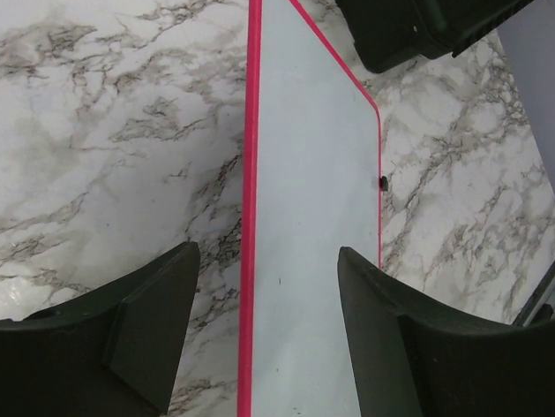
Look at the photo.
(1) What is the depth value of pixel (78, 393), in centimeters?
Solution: 6.6 centimeters
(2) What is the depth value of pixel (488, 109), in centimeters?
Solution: 61.0 centimeters
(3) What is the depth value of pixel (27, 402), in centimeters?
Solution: 5.5 centimeters
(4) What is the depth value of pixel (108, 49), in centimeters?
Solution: 31.3 centimeters
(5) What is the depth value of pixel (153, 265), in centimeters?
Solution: 11.4 centimeters
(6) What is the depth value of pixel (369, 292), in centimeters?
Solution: 9.8 centimeters
